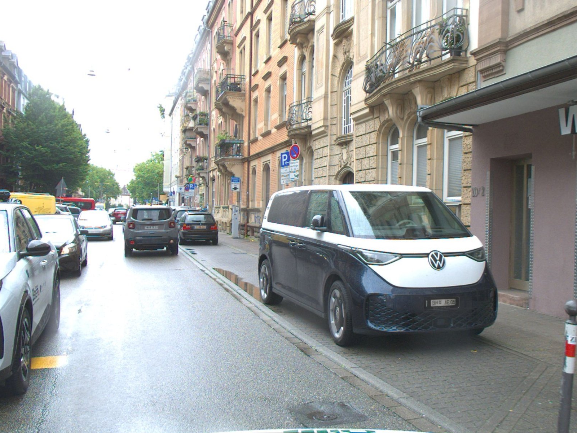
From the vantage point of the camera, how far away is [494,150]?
10067 mm

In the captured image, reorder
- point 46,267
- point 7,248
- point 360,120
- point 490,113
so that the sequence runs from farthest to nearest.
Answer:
point 360,120 > point 490,113 > point 46,267 > point 7,248

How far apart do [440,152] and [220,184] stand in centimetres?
3059

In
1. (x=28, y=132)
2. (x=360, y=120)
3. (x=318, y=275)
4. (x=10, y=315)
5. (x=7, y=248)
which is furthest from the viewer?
(x=28, y=132)

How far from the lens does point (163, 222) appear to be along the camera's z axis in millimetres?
19279

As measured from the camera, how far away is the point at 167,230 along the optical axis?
19.3 m

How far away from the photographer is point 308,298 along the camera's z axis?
788 cm

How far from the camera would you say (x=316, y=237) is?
773cm

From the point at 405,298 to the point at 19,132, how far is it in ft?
207

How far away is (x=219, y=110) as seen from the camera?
128 ft

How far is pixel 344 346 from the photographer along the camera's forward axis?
265 inches

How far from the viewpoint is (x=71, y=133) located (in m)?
64.5

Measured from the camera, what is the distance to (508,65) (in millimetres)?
9956

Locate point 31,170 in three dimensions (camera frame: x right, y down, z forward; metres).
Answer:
(-26.65, -4.56, 60.86)

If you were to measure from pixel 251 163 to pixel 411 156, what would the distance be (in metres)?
18.0

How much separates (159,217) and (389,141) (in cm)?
822

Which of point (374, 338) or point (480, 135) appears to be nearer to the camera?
point (374, 338)

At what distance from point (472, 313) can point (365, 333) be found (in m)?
1.20

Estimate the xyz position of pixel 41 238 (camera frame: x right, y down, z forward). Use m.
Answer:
(-3.13, 0.26, 7.43)

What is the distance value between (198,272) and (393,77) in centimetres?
661

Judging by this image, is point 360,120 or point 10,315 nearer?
point 10,315

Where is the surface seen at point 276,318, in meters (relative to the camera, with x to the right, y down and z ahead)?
(-0.17, 1.41, 8.51)

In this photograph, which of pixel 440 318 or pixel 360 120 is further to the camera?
pixel 360 120
